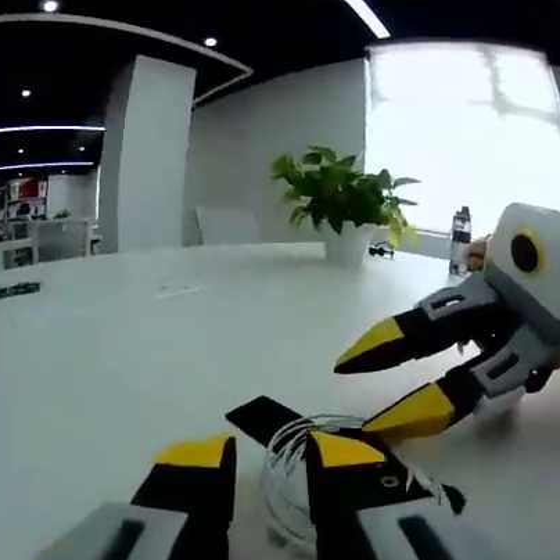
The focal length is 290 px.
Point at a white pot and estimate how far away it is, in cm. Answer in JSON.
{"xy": [348, 246], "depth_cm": 78.3}
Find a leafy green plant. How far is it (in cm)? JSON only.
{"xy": [354, 197], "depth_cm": 71.8}
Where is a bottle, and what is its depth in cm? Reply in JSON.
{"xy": [462, 228], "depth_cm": 81.6}
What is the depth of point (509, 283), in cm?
13.8
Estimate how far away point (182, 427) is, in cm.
15.5
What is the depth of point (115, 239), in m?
2.377
